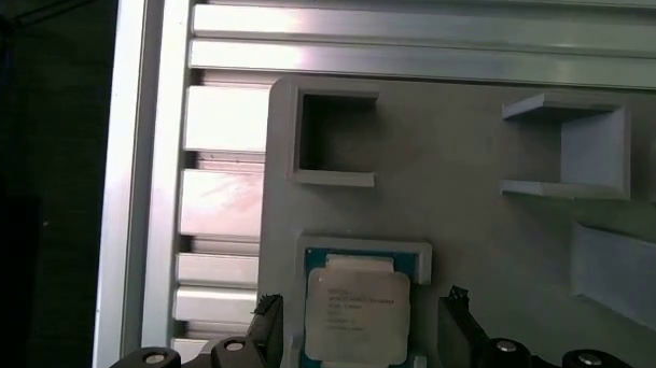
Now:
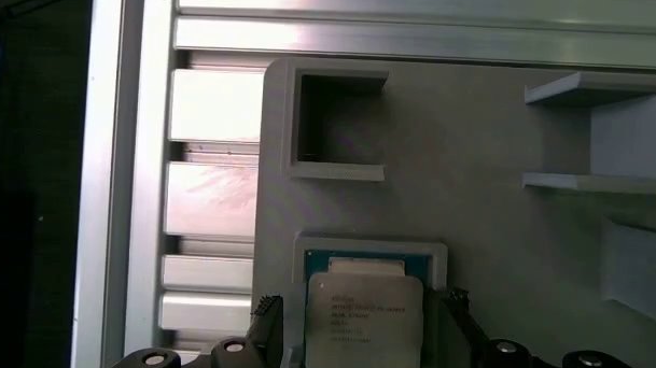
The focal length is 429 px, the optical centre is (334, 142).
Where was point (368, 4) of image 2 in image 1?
[364, 29]
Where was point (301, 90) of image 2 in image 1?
[302, 107]
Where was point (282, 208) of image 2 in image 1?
[285, 211]
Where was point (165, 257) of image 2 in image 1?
[179, 255]
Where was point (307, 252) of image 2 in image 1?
[307, 250]
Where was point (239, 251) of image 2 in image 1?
[246, 249]
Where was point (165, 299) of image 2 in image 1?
[179, 293]
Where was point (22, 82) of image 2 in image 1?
[29, 90]
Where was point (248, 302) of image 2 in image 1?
[254, 296]
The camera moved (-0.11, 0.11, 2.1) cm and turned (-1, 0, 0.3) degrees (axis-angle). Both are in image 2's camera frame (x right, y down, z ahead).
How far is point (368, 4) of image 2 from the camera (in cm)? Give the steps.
Match in image 1: (364, 29)
Lens distortion: small
With the camera's turn undone = (364, 29) rotated by (1, 0, -0.3) degrees = (364, 21)
Shift in y = 21 - 4 = 17 px
Pixels from centre = 21 - 142 = -121 px
Depth = (focal length * move down - pixels from centre * move ahead) / shift = (429 * 0.11 - (-121) * 2.1) / 17 = (47.19 - (-254.1)) / 17 = 301.29 / 17 = 17.7 cm
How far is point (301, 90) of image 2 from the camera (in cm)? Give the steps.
Match in image 1: (302, 107)
Lens distortion: small
With the camera's turn undone = (302, 107) rotated by (1, 0, -0.3) degrees = (302, 100)
Shift in y = 100 - 90 = 10 px
Pixels from centre = 100 - 142 = -42 px
Depth = (focal length * move down - pixels from centre * move ahead) / shift = (429 * 0.11 - (-42) * 2.1) / 10 = (47.19 - (-88.2)) / 10 = 135.39 / 10 = 13.5 cm
